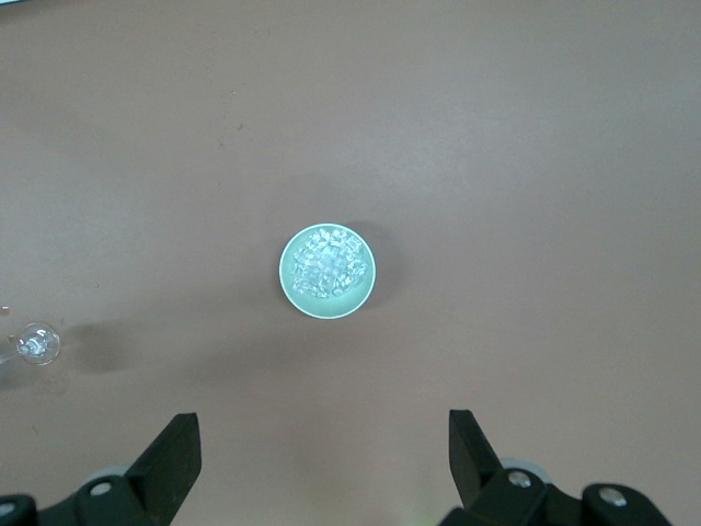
Can I get the width of the ice bowl, in cm?

13.8

Give the depth of the ice bowl relative to the camera. (Unit: cm)

61.9

